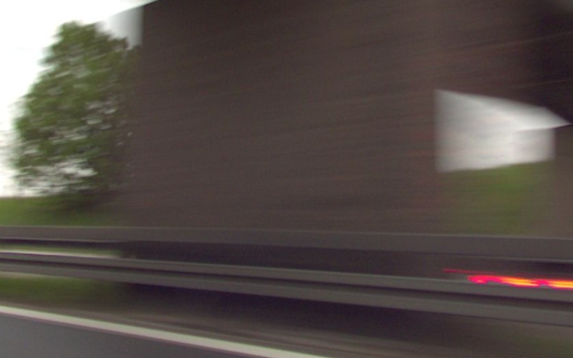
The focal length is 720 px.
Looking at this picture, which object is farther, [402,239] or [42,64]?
[42,64]

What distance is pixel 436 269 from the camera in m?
7.44

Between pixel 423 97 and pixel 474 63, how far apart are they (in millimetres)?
797

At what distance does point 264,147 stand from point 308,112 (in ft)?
2.47

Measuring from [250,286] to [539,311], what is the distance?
10.6 ft

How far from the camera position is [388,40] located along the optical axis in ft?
26.2

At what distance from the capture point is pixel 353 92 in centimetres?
821

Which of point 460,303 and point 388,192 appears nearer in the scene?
point 460,303

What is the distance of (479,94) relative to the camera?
26.2 ft

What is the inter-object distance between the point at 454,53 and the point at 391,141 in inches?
43.6

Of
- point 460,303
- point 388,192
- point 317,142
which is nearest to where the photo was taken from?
point 460,303

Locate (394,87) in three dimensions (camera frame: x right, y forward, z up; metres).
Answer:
(1.15, 7.84, 0.95)

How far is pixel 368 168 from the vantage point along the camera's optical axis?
8.06m

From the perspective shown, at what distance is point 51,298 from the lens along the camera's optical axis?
10.6 m

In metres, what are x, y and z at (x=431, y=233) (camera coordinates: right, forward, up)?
(1.39, 7.01, -0.51)

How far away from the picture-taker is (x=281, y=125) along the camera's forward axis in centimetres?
885

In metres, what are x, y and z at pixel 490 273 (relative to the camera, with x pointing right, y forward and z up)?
(1.87, 6.69, -0.85)

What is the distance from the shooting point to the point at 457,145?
7593mm

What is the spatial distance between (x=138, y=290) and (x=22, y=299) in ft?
6.73

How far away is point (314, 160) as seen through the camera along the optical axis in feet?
27.9

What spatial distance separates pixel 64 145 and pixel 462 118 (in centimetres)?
3437

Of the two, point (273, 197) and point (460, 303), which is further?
point (273, 197)

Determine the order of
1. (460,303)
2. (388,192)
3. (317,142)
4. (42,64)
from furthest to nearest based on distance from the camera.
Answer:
(42,64)
(317,142)
(388,192)
(460,303)
